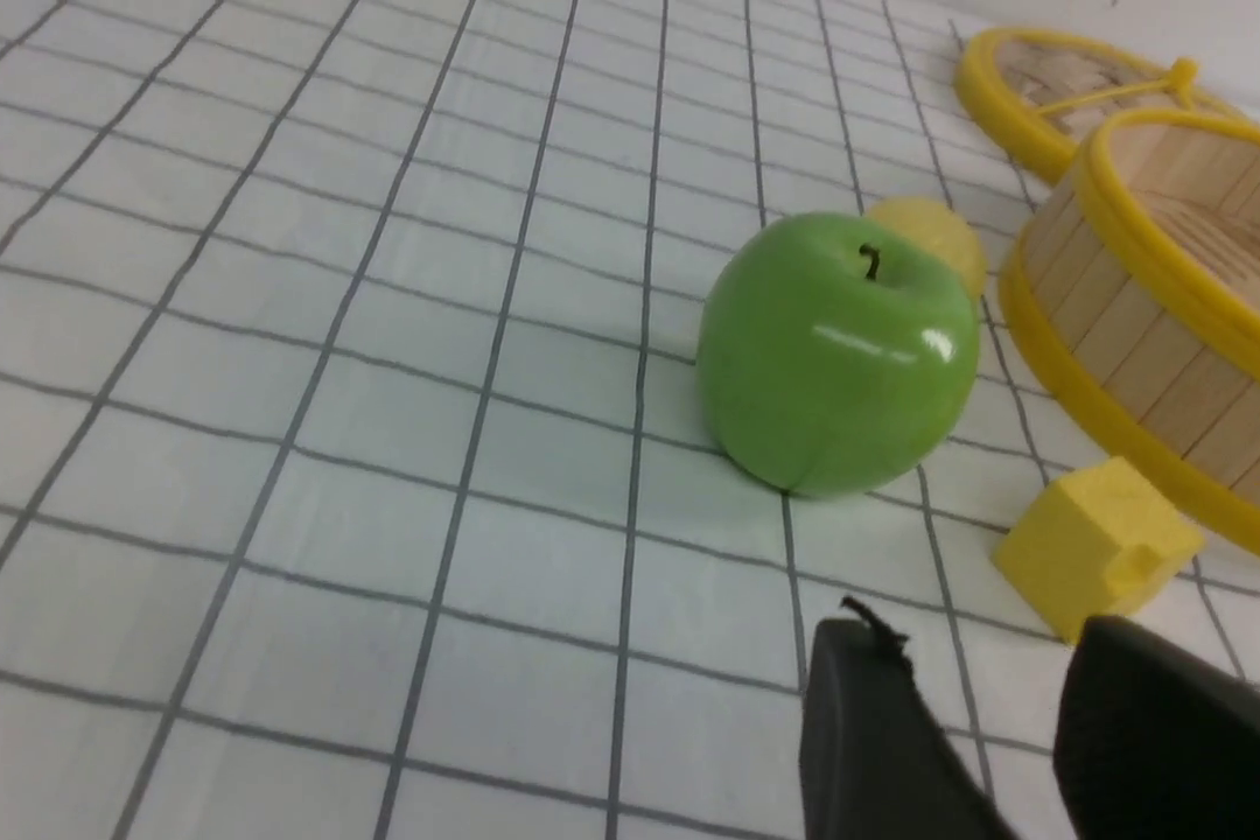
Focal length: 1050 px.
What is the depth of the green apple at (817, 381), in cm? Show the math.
Actual size ≈ 7.9 cm
Edge pixels: (759, 479), (904, 238)
Apparent size = √((904 - 759)² + (479 - 238)²) = 281 px
Depth = focal length × actual size / apparent size = 1050 × 7.9 / 281 = 29.5 cm
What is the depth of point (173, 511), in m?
0.254
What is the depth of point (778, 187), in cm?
46.1
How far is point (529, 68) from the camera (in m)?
0.477
